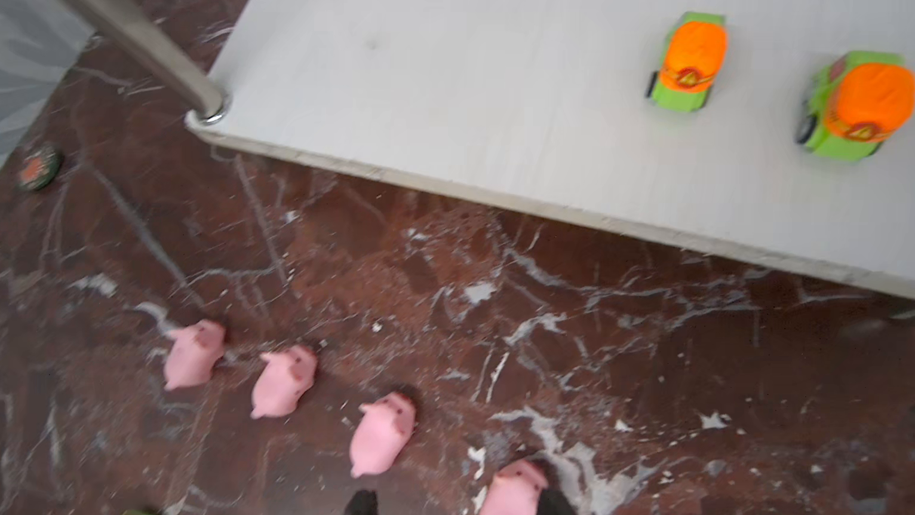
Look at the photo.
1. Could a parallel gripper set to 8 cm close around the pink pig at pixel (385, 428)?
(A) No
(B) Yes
(B) Yes
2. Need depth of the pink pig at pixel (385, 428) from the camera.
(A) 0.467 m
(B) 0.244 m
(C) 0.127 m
(B) 0.244 m
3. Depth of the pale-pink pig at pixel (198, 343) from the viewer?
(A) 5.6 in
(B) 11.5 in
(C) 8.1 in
(B) 11.5 in
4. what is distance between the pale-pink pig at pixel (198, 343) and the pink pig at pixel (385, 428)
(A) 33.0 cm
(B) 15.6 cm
(B) 15.6 cm
